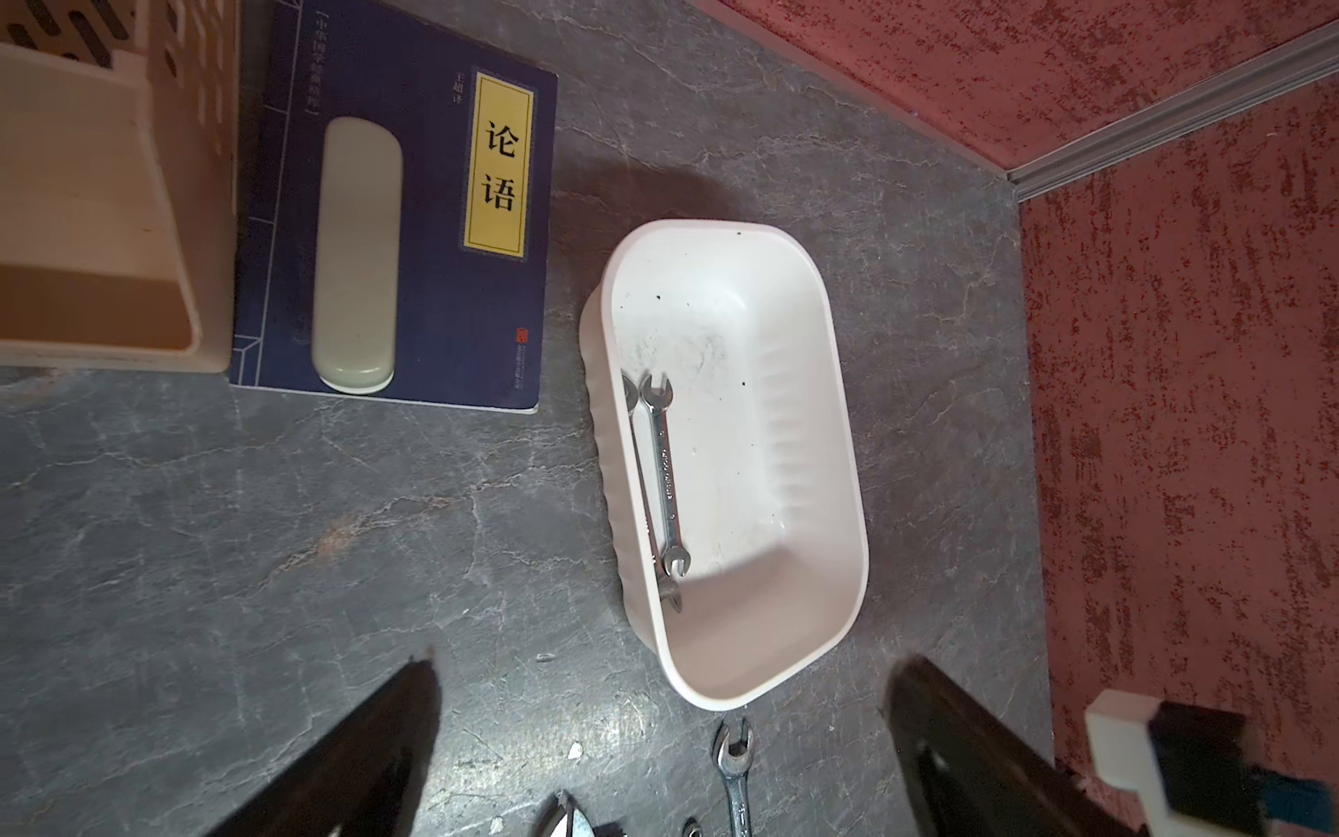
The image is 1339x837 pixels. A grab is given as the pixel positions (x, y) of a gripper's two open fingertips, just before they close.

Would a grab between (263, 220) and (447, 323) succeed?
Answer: No

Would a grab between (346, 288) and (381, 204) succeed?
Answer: No

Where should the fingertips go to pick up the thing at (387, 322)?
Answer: [[304, 277], [415, 292]]

